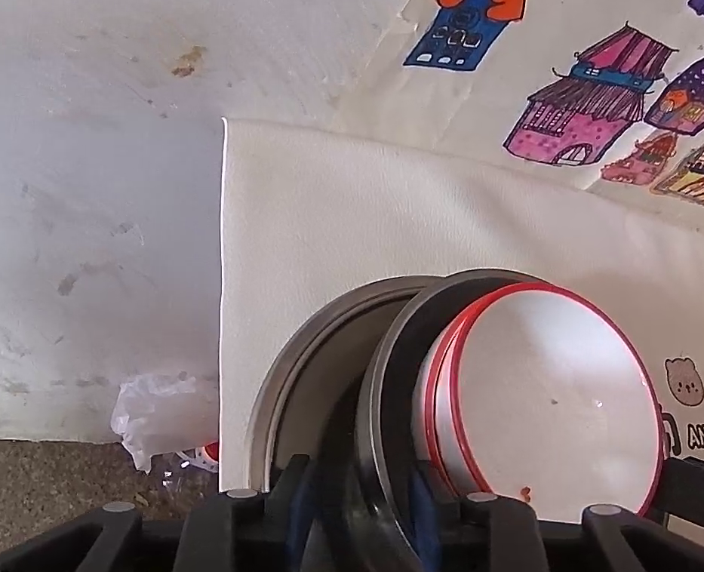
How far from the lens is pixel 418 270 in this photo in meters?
0.268

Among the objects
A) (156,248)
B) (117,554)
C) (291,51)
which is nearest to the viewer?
(117,554)

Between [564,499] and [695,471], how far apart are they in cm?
5.5

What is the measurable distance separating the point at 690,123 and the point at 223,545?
1.201 ft

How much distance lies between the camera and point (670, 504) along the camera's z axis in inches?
6.23

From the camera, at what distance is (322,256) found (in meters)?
0.251

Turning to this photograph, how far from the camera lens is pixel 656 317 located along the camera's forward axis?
32.6 cm

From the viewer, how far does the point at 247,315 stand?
22.4 cm

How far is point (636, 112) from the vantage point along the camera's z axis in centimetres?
30.4

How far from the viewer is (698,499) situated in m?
0.152

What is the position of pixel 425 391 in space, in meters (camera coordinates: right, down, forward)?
(0.019, 0.027, 0.145)

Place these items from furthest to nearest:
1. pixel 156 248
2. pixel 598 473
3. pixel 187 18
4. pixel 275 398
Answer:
pixel 156 248
pixel 187 18
pixel 275 398
pixel 598 473

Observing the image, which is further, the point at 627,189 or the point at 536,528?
the point at 627,189

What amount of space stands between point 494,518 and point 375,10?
220 mm

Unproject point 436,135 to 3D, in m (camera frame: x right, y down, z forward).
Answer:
(0.047, -0.085, 0.309)

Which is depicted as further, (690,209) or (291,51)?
(690,209)

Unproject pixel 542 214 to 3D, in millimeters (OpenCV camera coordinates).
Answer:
(115, -44, 327)

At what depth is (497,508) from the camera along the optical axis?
95 millimetres

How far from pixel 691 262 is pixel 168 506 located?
0.728 metres

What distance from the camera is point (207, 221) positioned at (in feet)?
1.151

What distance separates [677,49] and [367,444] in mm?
277

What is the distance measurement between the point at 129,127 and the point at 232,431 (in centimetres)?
17.1

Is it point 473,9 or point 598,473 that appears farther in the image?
point 473,9
